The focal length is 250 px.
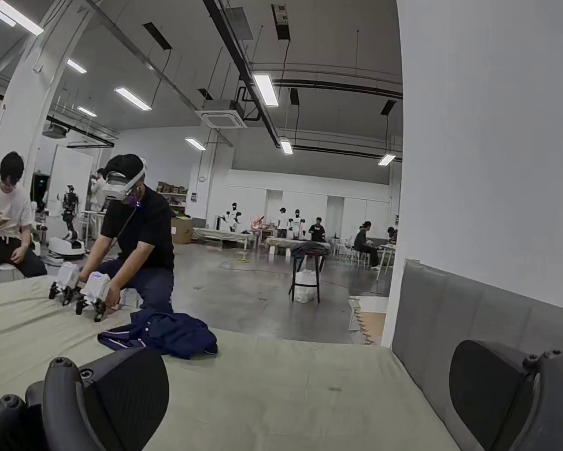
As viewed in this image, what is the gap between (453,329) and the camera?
50.1cm

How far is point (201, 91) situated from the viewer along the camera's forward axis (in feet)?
25.86

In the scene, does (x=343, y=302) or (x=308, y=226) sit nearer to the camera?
(x=343, y=302)

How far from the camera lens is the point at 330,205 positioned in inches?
351.36

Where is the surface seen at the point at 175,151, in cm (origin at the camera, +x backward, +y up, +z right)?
(-986.3, 308.7, -457.9)

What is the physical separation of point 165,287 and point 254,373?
0.81 meters

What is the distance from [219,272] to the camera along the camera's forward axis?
4375mm

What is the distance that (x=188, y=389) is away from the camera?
0.56 metres

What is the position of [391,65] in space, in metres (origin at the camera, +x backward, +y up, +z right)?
(-5.167, 4.141, 2.726)

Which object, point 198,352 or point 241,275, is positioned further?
point 241,275

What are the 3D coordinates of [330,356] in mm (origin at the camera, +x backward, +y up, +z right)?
(-845, -491, 173)

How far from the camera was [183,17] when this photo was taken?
13.916ft

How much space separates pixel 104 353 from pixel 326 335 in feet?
6.08

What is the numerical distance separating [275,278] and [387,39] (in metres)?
5.70

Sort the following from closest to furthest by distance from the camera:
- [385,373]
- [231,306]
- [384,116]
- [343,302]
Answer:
[385,373], [231,306], [343,302], [384,116]

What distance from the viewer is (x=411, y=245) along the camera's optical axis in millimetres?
1137

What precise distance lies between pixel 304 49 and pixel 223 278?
5590mm

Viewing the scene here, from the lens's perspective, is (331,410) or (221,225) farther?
(221,225)

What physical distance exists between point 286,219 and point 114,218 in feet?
25.57

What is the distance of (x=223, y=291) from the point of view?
3.19 meters

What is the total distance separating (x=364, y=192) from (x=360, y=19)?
5980 mm

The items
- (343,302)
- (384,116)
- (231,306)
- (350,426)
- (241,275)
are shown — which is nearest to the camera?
(350,426)

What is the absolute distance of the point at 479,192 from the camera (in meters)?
0.59
